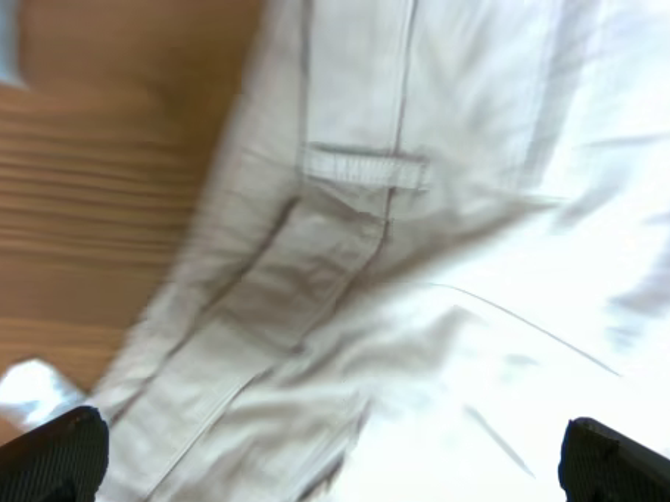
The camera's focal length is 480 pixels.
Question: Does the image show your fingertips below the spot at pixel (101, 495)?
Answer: No.

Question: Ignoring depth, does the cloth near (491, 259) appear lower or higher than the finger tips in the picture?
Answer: The cloth near (491, 259) is higher in the picture.

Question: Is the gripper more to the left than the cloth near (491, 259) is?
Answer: Yes.

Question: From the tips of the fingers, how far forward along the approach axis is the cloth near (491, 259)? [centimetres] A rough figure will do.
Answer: Close to 13 cm.

